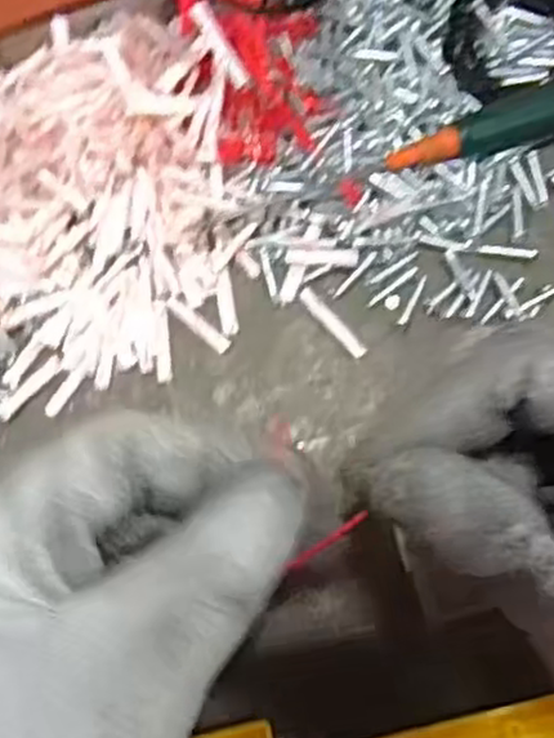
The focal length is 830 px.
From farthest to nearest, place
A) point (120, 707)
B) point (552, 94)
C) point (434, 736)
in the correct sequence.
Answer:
point (552, 94), point (434, 736), point (120, 707)

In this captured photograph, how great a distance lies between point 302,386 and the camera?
298 millimetres

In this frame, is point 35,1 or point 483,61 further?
point 483,61

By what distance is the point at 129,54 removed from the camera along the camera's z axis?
298 mm

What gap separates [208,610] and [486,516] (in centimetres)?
6.1

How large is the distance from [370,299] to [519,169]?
0.075 m

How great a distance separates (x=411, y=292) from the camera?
0.306m

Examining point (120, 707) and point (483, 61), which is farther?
point (483, 61)

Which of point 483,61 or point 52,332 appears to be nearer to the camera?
point 52,332

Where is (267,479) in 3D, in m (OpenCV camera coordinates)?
(-0.002, 0.024, 0.176)

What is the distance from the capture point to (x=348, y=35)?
324mm

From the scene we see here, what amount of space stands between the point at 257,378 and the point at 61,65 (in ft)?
0.432

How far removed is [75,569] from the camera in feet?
0.550

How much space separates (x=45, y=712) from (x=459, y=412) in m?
0.101

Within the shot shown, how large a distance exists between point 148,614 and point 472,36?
0.852 feet

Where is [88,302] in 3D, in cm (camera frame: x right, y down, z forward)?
(-6.8, -2.3, 29.7)

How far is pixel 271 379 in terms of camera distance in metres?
0.298

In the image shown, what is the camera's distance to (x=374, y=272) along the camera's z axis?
0.307m

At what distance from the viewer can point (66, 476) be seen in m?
0.166

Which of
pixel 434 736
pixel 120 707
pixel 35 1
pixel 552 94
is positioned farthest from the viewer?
pixel 552 94

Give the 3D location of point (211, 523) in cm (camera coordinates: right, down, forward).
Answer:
(-1.4, 3.2, 16.7)

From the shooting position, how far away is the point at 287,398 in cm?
29.7
